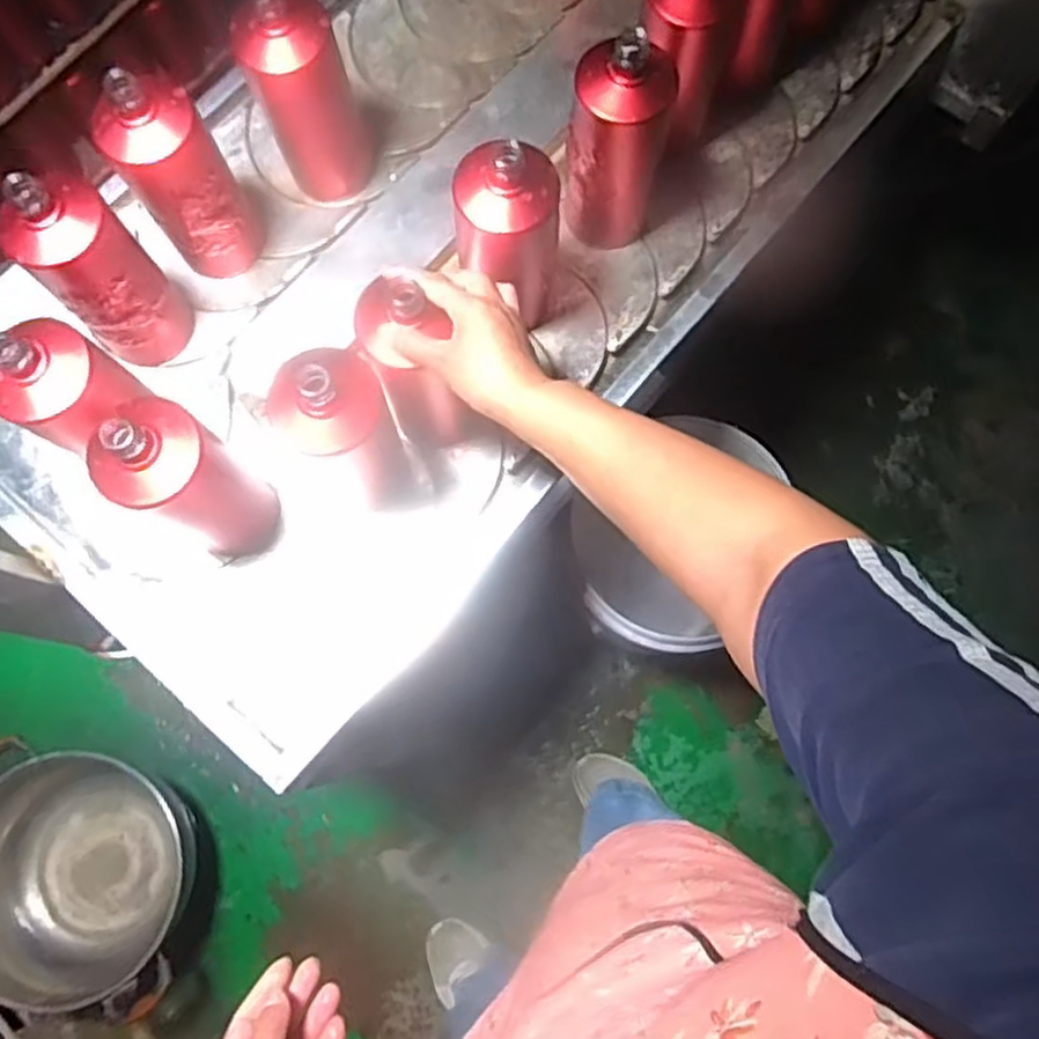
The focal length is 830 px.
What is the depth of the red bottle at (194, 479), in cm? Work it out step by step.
Edge pixels: (107, 420), (258, 555)
Real size ≈ 16.0 cm
Size in pixels = √((258 − 107)² + (555 − 420)²) = 203 px
Depth = focal length × real size / size in pixels = 830 × 16.0 / 203 = 65.4 cm
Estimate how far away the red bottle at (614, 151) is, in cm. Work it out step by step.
Edge pixels: (631, 29), (607, 249)
Real size ≈ 19.4 cm
Size in pixels = √((631 − 607)² + (249 − 29)²) = 221 px
Depth = focal length × real size / size in pixels = 830 × 19.4 / 221 = 72.9 cm
